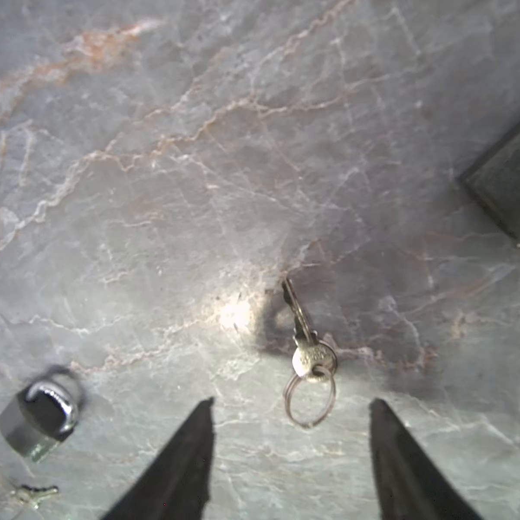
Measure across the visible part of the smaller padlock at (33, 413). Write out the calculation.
Real size ≈ 3.1 cm
Edge pixels: (15, 395), (62, 442)
Size in pixels = sqrt((62 - 15)^2 + (442 - 395)^2) = 66 px
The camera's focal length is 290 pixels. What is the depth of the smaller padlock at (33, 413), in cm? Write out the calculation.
Depth = focal length * real size / size in pixels = 290 * 3.1 / 66 = 13.6 cm
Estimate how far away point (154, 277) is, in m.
0.12
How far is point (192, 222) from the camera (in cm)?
10.6
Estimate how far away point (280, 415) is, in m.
0.12
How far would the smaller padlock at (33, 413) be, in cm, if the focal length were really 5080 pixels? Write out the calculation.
Depth = focal length * real size / size in pixels = 5080 * 3.1 / 66 = 238.6 cm
